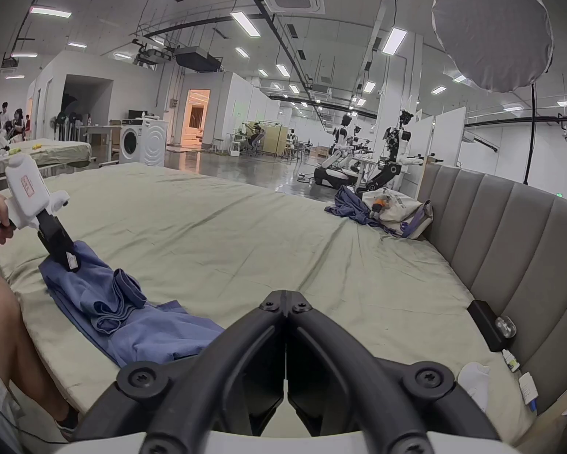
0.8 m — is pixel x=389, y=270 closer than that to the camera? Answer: Yes
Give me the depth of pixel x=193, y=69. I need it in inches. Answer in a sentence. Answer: Along the camera's viewing axis, pixel x=193, y=69 is 226.1 in out.
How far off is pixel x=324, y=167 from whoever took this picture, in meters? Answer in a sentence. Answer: From where the picture was taken, pixel x=324, y=167 is about 4.195 m away.
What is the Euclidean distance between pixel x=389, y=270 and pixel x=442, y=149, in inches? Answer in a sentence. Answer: From pixel x=389, y=270 to pixel x=442, y=149 it is 112.0 in.
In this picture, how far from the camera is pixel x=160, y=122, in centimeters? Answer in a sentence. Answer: Along the camera's viewing axis, pixel x=160, y=122 is 260.8 cm out.
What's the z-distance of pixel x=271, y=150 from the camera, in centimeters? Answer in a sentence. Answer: The estimated depth of pixel x=271, y=150 from the camera is 742.0 cm.
